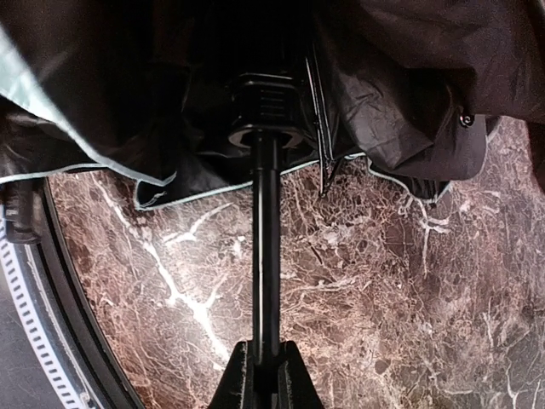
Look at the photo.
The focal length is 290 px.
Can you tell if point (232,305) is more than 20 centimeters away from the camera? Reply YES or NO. YES
